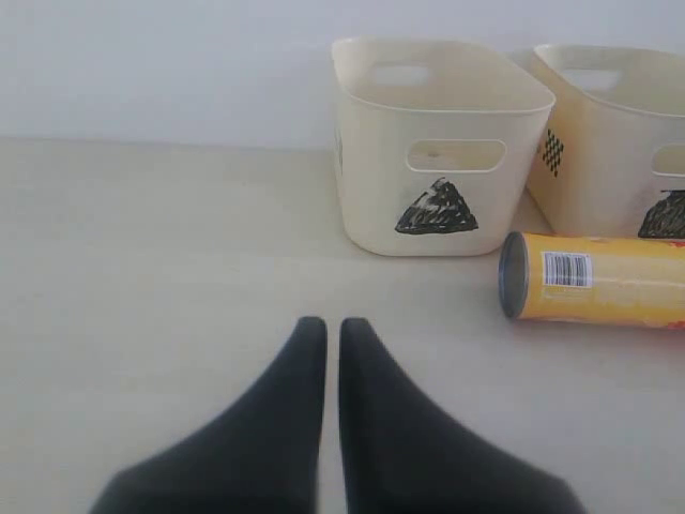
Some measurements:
What distance separates pixel (x=416, y=267) from the camera (millimetres)? Number only. 480
What distance separates pixel (x=455, y=67) from the camera (millimetres)? Number only. 627
What distance separates pixel (x=35, y=320) from the camera (millimetres)? Number only. 399
What distance separates pixel (x=258, y=273) from the camera (millimetres)? Number only. 459
What distance separates pixel (x=430, y=342) from the camera (millimetres)? Number only. 395
What distance separates pixel (x=638, y=66) from the camera (millimetres)? Number only. 641
Estimate the distance that separates pixel (x=517, y=69) and pixel (x=455, y=67). Give it in millimetres. Number only. 110
